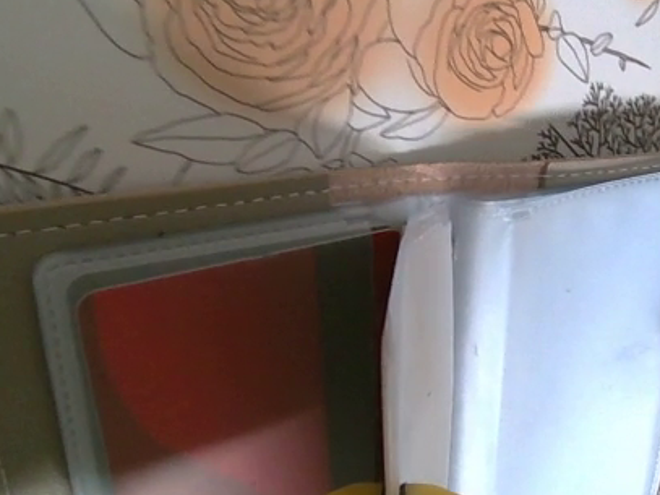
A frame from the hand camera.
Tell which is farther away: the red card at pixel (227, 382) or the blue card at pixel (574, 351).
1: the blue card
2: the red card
1
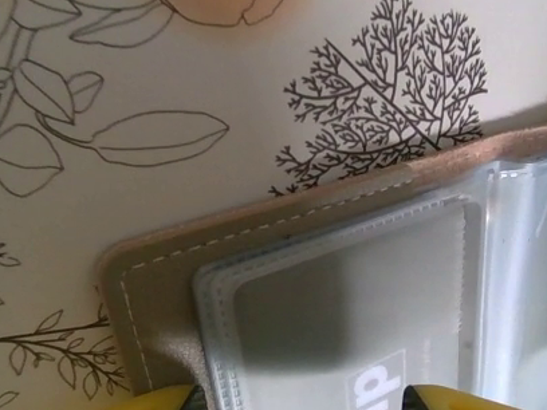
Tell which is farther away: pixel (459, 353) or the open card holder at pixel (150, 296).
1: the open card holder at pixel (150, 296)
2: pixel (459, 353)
2
